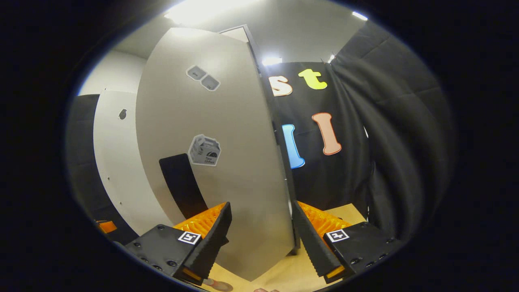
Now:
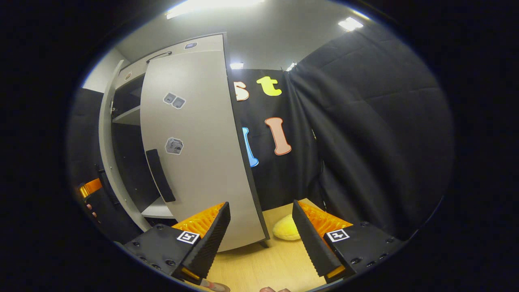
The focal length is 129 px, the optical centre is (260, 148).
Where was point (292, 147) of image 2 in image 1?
[342, 146]
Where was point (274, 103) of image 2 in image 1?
[320, 97]
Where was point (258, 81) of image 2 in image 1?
[299, 74]
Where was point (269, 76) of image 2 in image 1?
[311, 69]
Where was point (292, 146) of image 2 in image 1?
[342, 145]
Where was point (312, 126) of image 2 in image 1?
[362, 123]
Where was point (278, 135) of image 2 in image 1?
[327, 133]
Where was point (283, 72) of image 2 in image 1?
[325, 64]
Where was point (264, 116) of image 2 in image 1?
[310, 112]
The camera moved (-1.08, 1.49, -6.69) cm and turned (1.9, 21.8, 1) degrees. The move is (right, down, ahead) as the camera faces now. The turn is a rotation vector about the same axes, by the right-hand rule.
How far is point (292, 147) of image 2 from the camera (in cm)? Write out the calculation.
In image 1: (342, 146)
Lens distortion: too large to triangulate
Depth ≈ 98.5 cm
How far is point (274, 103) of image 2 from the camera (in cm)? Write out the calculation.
In image 1: (320, 97)
Lens distortion: too large to triangulate
Depth ≈ 98.1 cm
